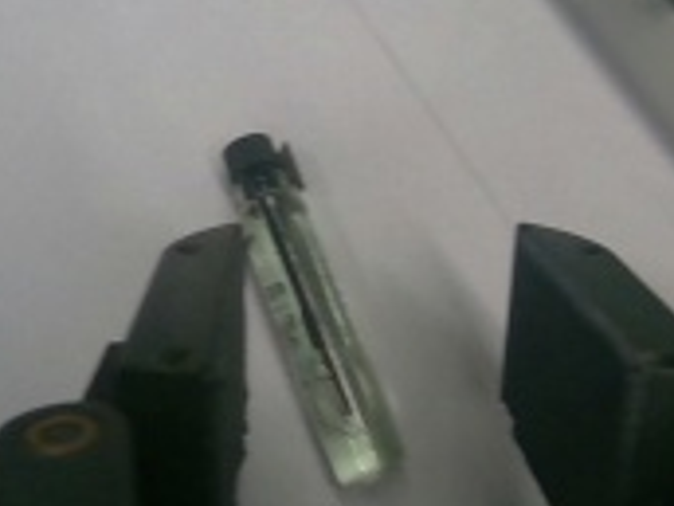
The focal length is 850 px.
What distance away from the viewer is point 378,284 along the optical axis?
0.417 feet

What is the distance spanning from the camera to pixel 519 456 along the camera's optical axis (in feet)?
0.390

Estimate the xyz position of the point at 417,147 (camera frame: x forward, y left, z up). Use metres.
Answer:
(0.133, -0.012, 0.016)

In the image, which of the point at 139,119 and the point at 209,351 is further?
the point at 139,119

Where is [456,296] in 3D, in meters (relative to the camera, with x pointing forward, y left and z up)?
(0.126, -0.017, -0.006)

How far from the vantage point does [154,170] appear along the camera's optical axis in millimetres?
135

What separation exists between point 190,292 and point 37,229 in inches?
2.41

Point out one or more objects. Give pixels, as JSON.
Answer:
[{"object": "small glass vial", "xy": [315, 323]}]

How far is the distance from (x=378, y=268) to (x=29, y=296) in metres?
0.054

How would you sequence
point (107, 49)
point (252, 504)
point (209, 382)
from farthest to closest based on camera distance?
1. point (107, 49)
2. point (252, 504)
3. point (209, 382)

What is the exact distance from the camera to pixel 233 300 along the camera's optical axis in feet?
0.280

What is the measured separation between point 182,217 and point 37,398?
3.5 centimetres

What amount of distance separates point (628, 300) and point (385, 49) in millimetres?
71

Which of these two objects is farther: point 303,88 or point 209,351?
point 303,88

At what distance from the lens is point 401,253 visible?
0.421 ft

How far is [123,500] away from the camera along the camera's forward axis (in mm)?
60

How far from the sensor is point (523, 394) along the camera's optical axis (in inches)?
3.69

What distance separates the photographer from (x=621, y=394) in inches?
2.87
